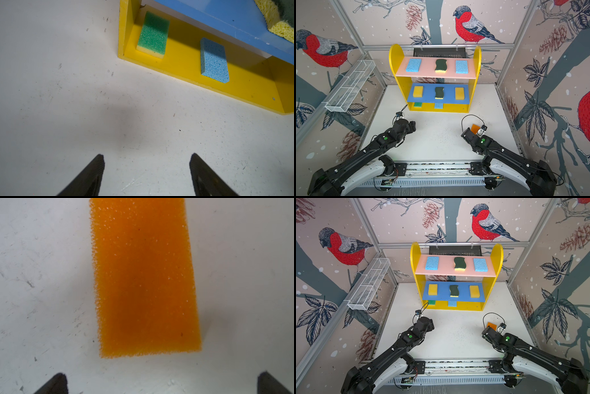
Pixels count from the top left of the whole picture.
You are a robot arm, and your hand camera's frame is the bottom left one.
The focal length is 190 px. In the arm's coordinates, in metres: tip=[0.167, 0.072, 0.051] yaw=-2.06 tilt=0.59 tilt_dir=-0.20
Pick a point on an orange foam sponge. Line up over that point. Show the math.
Orange foam sponge: pixel (143, 261)
Going straight down, the gripper lands at: (175, 354)
Gap right in the image ≈ -0.019 m
Gap up in the image ≈ 0.061 m
Image right, in the arm's axes = (cos(yaw), sin(yaw)) = (cos(-2.06), sin(-2.06)) = (-0.470, -0.883)
Image up, in the arm's axes = (-sin(yaw), cos(yaw)) = (0.883, -0.470)
Move = gap right * image right + gap up * image up = -0.019 * (-0.470, -0.883) + 0.061 * (0.883, -0.470) = (0.063, -0.012) m
New position = tip + move = (0.167, 0.072) + (0.063, -0.012) = (0.230, 0.060) m
Distance to move = sqrt(0.063^2 + (-0.012)^2) = 0.064 m
Lined up before the move (within 0.02 m)? 0.064 >= 0.02, so no
